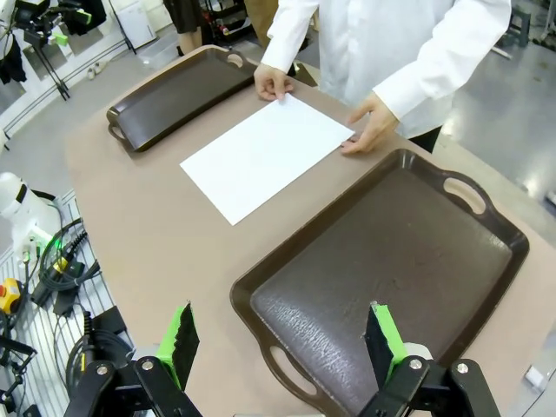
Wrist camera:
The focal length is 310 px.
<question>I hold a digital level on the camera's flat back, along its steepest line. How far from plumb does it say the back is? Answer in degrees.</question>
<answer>54</answer>
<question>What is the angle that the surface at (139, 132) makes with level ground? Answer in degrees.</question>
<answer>1</answer>
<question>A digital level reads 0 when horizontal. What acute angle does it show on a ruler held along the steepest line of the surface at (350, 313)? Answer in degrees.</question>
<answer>0</answer>
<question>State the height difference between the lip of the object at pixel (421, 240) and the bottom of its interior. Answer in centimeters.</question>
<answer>2.1</answer>
